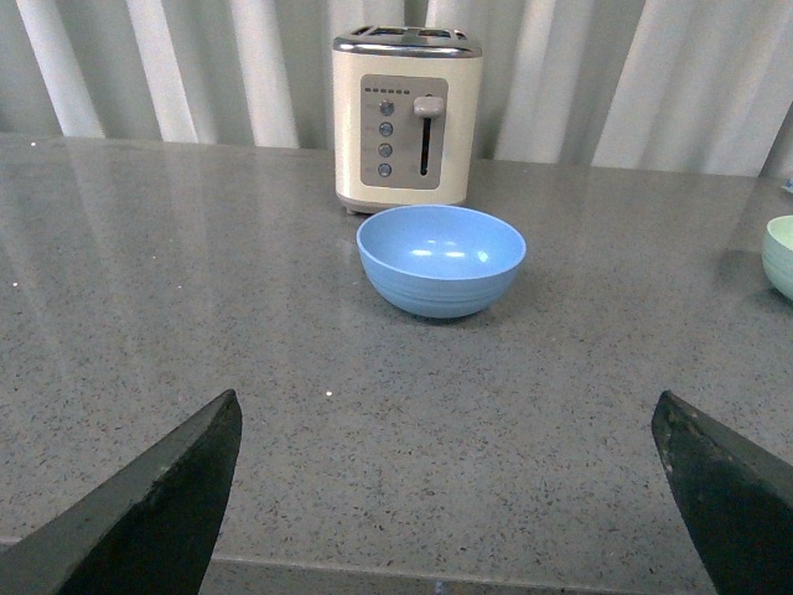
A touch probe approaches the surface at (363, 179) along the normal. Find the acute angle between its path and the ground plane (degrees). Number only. 1
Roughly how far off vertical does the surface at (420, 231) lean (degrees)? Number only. 22
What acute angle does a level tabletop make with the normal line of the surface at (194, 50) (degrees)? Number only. 2
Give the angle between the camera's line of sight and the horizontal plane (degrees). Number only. 31
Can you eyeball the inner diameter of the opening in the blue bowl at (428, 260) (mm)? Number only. 129
